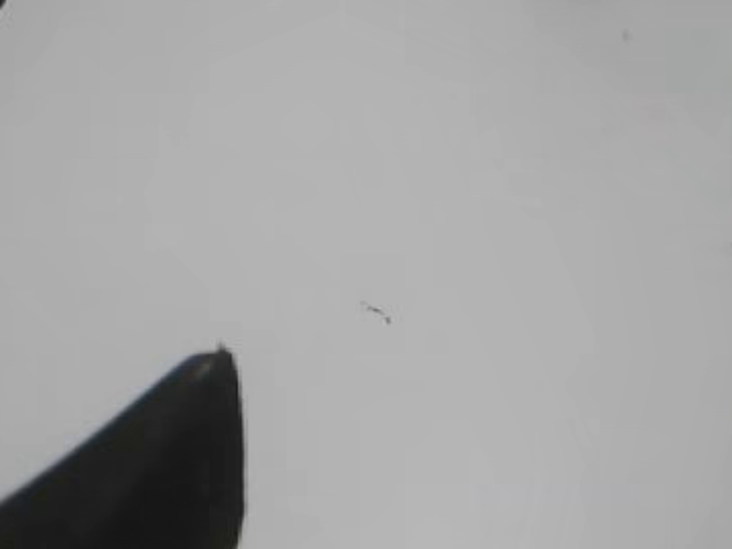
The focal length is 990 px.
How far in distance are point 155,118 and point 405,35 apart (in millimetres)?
124

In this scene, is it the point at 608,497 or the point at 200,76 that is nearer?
the point at 608,497

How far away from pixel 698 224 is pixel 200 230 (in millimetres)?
203

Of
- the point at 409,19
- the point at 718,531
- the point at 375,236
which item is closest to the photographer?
the point at 718,531

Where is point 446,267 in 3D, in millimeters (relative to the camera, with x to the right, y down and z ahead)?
(32, -3, 394)

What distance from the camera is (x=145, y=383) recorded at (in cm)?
37.5

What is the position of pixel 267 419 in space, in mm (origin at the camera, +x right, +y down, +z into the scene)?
(-34, 50, 362)

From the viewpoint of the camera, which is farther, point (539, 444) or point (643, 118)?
point (643, 118)

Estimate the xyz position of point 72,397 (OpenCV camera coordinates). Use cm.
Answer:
(-10.2, 4.2, 37.4)

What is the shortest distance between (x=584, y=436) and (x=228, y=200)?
0.575ft

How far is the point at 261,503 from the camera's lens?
13.57 inches

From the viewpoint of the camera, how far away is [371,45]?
475 millimetres

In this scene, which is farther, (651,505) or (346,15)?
(346,15)

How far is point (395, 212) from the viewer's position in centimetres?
41.2

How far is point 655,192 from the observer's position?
1.340ft

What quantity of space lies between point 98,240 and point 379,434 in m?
0.144

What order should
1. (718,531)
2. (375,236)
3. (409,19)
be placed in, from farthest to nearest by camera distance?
(409,19), (375,236), (718,531)

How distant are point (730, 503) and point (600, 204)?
13.2 centimetres

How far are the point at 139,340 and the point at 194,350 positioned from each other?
0.069 ft

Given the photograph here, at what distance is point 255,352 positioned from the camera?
14.90 inches

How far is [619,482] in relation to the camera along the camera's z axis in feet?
1.105

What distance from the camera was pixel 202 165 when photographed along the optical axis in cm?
43.5

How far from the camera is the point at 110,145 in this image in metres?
0.446
